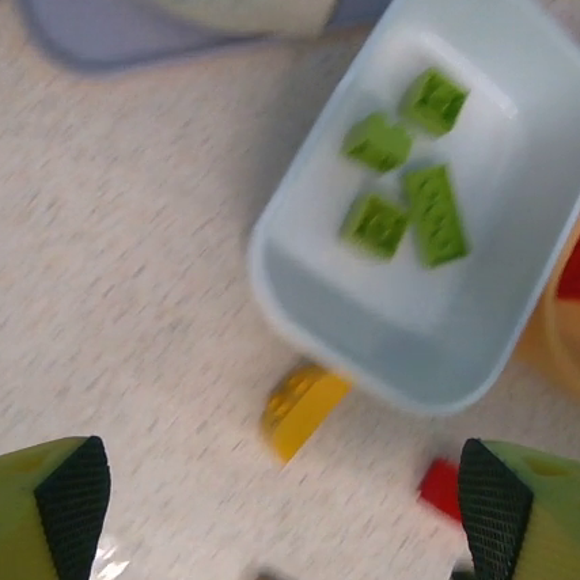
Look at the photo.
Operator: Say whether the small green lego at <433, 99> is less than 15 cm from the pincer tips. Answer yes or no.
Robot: no
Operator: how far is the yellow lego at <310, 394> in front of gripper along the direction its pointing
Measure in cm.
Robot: 16.6 cm
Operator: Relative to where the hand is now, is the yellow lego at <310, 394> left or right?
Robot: right
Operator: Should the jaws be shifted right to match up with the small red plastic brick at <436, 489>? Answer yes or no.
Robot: yes
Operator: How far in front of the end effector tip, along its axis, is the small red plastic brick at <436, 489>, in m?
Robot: 0.169 m
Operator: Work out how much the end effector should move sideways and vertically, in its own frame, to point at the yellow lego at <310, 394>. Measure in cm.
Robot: right: 1.5 cm, down: 12.3 cm
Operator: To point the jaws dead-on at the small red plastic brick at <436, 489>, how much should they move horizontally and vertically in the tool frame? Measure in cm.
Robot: right: 9.8 cm, down: 20.1 cm
